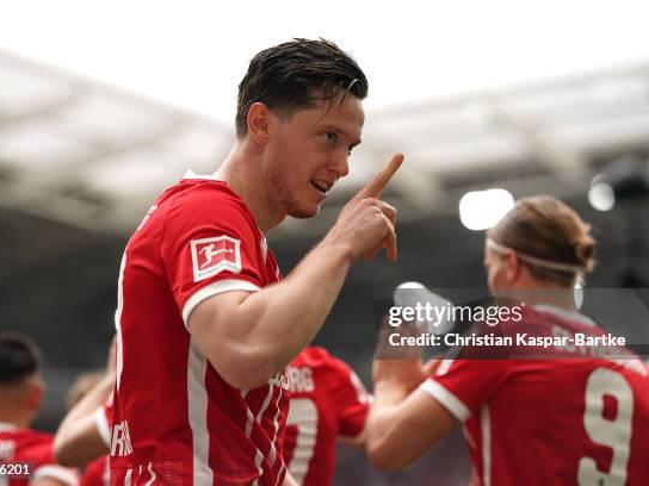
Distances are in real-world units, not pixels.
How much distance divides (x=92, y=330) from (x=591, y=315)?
34.6 m

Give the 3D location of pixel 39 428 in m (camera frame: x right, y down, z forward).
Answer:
(-3.69, 2.40, 27.04)

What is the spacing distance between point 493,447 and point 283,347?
7.51ft

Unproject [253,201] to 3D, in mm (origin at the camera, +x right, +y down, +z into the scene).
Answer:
(-151, -88, 4448)

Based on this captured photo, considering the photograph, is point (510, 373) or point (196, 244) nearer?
point (196, 244)

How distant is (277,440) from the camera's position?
441 centimetres

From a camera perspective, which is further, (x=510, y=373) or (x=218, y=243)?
(x=510, y=373)

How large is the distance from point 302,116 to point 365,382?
2323cm

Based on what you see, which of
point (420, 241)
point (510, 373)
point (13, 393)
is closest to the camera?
point (510, 373)

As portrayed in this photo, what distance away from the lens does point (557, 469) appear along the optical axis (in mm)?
5575

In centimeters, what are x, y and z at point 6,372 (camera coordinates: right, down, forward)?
(-131, 53, 862)

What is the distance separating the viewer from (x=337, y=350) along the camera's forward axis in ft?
123

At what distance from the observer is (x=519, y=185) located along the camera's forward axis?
3215cm

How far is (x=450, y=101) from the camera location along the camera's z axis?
26.6 meters

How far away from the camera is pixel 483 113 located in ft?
89.2

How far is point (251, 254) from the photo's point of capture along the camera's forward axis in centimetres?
394

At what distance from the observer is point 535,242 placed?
5.96 meters

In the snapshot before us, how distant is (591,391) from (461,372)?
1.17 feet

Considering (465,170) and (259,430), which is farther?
(465,170)

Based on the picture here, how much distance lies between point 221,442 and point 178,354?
0.62 feet

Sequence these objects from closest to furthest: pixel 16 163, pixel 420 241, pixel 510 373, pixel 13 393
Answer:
1. pixel 510 373
2. pixel 13 393
3. pixel 16 163
4. pixel 420 241

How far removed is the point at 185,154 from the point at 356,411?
2272 centimetres

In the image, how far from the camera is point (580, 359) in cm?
571
